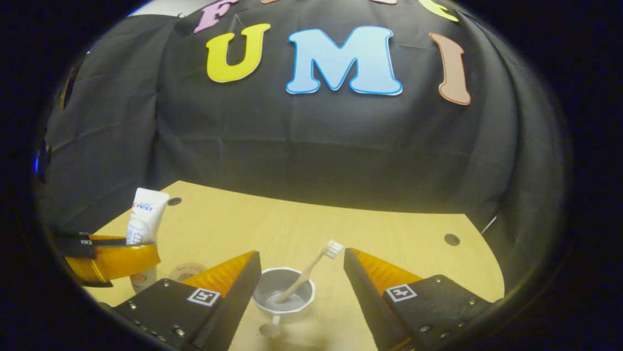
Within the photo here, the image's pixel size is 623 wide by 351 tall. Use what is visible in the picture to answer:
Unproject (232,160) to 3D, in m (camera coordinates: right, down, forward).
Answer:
(-0.316, -0.071, 0.653)

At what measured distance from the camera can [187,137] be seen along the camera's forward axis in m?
0.68

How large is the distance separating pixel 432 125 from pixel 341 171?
1.126 ft

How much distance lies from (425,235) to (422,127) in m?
0.35

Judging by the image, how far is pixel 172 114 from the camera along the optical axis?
0.65m

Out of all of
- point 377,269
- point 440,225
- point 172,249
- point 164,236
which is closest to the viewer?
point 377,269

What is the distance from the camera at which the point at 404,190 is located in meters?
0.53

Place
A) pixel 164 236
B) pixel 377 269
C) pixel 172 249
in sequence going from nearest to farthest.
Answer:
pixel 377 269 < pixel 172 249 < pixel 164 236

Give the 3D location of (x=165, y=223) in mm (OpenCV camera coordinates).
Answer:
(-407, 151, 351)

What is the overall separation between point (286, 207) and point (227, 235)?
7.51 inches

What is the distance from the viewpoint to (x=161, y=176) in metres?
0.81

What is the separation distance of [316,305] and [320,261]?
10.8 centimetres

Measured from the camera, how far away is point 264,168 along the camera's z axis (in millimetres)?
629

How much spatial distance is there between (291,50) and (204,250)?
72.9 cm

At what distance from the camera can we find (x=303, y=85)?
504 mm

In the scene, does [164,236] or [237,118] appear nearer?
[164,236]

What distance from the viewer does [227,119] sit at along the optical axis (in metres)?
0.60

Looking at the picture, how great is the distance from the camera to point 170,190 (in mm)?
529

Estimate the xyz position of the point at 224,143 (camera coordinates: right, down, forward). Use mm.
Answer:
(-348, -145, 640)

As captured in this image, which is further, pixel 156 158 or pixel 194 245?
pixel 156 158

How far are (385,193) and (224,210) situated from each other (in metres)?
0.50

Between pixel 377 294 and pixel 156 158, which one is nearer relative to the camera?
pixel 377 294

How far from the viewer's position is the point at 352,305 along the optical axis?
20.7cm
